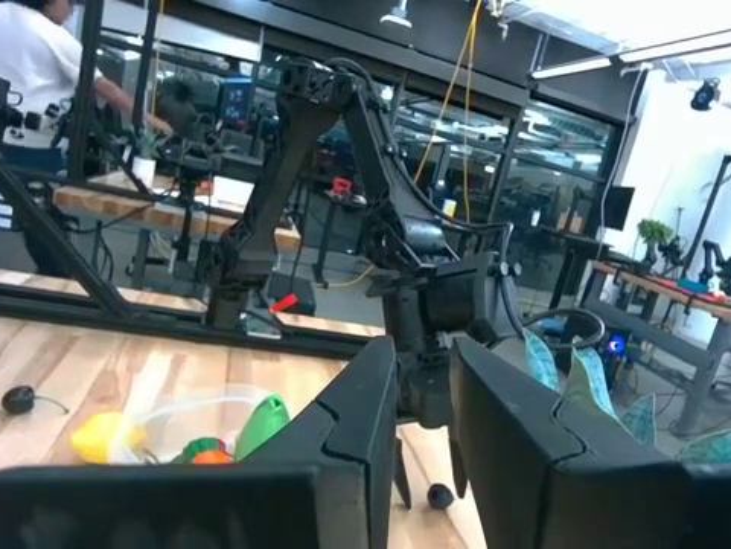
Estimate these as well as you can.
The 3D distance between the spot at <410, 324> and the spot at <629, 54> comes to 424 centimeters.
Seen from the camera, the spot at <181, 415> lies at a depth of 48 centimeters.
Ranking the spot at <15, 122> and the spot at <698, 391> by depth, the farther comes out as the spot at <698, 391>.
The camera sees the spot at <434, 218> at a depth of 49 centimeters.
